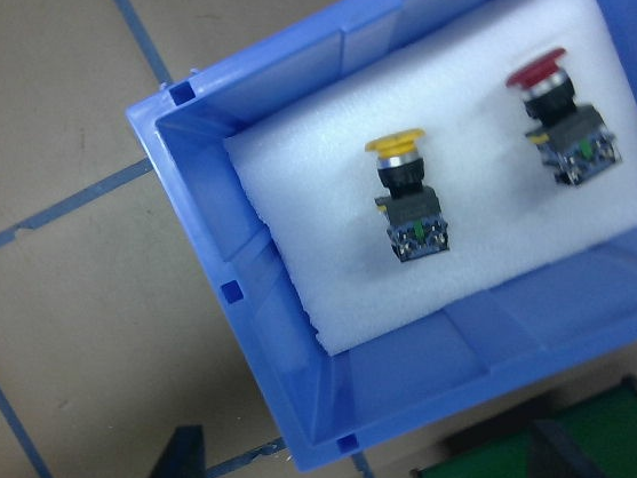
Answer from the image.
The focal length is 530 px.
In this picture, how far from the camera is point (584, 175)? Answer in a sentence.
The distance from the camera to point (584, 175) is 0.329 m.

In this picture, how far from the camera is point (237, 247)? Answer in a sentence.
The distance from the camera to point (237, 247) is 0.290 m.

In this picture, how far from the camera is point (426, 292)? Answer in a sentence.
The distance from the camera to point (426, 292) is 0.371 m.

In this picture, how far from the camera is point (95, 113)? Answer in a sentence.
The distance from the camera to point (95, 113) is 0.391 m.

In this picture, how far from the camera is point (142, 225)? Answer in a sentence.
The distance from the camera to point (142, 225) is 0.402 m.

In this picture, how far from the camera is point (200, 47)? Answer in a sentence.
The distance from the camera to point (200, 47) is 0.379 m.

how far between point (237, 247) and point (225, 55)
Answer in a sentence.
Between point (237, 247) and point (225, 55), the distance is 0.163 m.

Measure how far point (200, 47) and point (426, 292) are from each other. Answer in a sentence.
The distance separating point (200, 47) and point (426, 292) is roughly 0.235 m.

